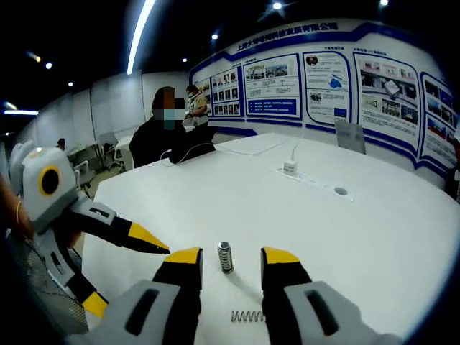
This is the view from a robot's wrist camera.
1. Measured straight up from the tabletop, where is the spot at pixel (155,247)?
Approx. 7.7 centimetres
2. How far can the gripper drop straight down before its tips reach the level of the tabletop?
Approx. 8.5 centimetres
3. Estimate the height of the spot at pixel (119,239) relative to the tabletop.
Approx. 9.2 centimetres
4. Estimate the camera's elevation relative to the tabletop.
Approx. 19.4 centimetres
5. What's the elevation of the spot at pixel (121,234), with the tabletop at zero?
Approx. 9.9 centimetres
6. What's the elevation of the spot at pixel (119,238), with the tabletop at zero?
Approx. 9.5 centimetres
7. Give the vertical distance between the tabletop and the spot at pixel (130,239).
Approx. 9.2 centimetres
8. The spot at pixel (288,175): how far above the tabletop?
Approx. 0.0 centimetres
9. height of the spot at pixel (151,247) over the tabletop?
Approx. 7.8 centimetres
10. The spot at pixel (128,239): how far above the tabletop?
Approx. 9.2 centimetres
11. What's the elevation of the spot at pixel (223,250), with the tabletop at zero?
Approx. 5.2 centimetres
